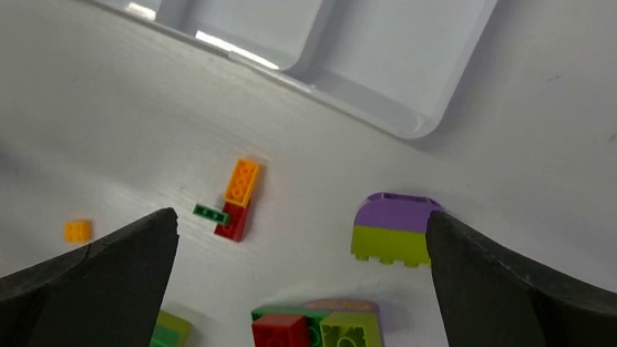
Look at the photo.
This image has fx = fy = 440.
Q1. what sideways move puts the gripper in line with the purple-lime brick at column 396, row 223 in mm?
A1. 55 mm right

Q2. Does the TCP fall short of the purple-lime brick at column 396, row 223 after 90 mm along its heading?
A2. No

